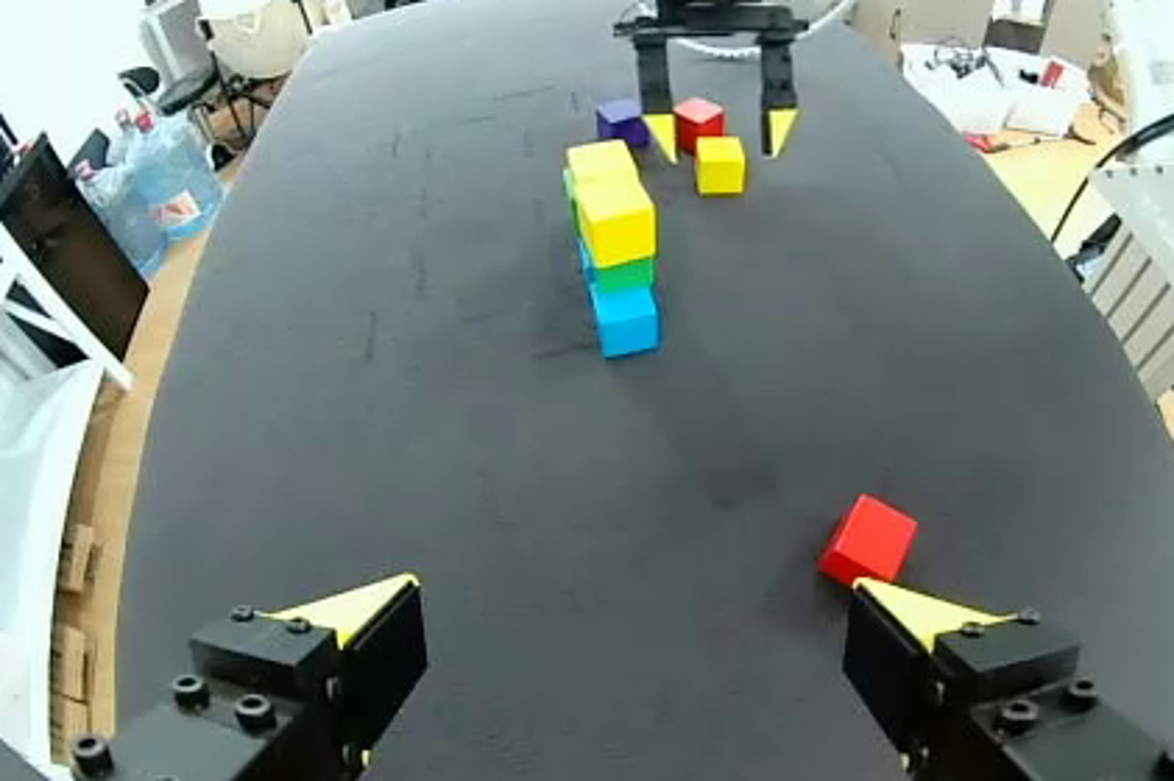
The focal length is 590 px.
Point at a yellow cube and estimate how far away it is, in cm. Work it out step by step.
Pixel: (614, 205)
Endpoints: (612, 180), (622, 260)
Size in pixels = √((622 − 612)² + (260 − 180)²) = 81 px
True size ≈ 3.9 cm
Depth = focal length × true size / size in pixels = 590 × 3.9 / 81 = 28.4 cm
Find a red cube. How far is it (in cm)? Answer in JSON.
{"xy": [868, 548], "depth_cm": 22.7}
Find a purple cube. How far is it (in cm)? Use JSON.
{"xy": [620, 115], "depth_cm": 41.0}
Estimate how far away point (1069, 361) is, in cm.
30.8
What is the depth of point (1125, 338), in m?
0.540
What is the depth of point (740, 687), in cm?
22.3
